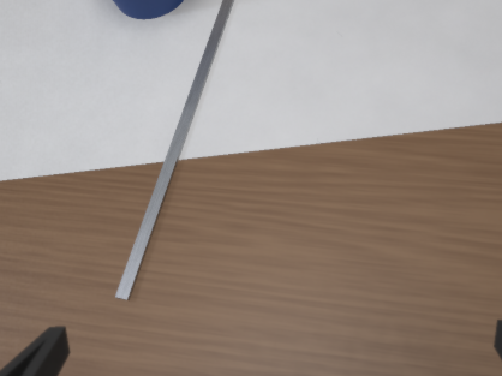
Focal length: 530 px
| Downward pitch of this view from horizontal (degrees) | 63 |
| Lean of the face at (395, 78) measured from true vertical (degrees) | 90 |
